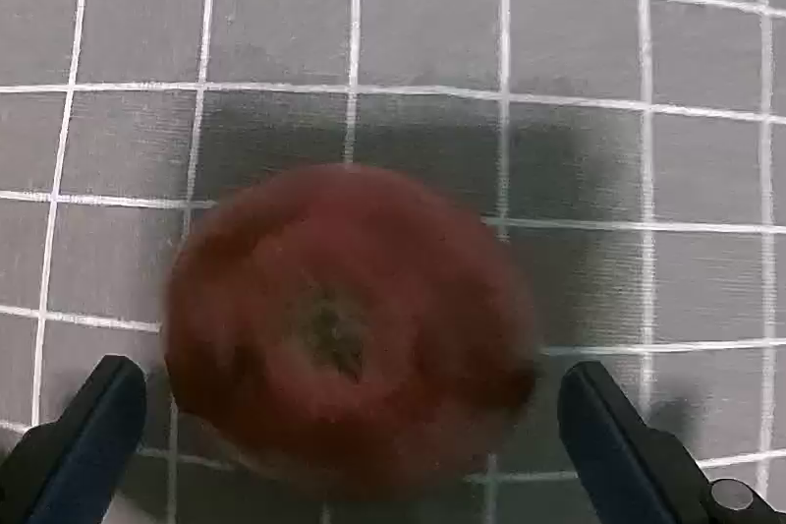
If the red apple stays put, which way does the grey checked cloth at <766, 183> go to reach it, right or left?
left
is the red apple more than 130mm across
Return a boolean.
false
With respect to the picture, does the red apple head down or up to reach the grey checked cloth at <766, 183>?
up
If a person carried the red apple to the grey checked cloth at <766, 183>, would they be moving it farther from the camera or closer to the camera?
farther
